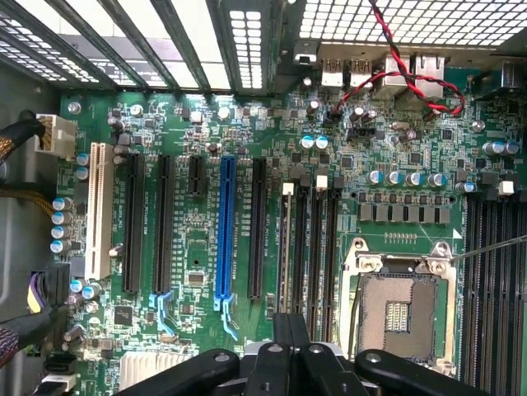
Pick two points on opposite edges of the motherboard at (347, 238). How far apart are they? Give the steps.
True size ≈ 30.5 cm
Edge pixels: (53, 244), (518, 235)
Size in pixels = sqrt((518 - 53)^2 + (244 - 235)^2) = 465 px
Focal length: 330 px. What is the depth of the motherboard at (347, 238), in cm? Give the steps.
Distance = focal length * true size / size in pixels = 330 * 30.5 / 465 = 21.6 cm
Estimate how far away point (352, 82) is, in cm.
20.0
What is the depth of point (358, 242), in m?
0.22
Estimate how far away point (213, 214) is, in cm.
21.6
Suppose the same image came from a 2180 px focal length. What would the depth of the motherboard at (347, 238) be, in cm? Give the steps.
Distance = focal length * true size / size in pixels = 2180 * 30.5 / 465 = 143.0 cm
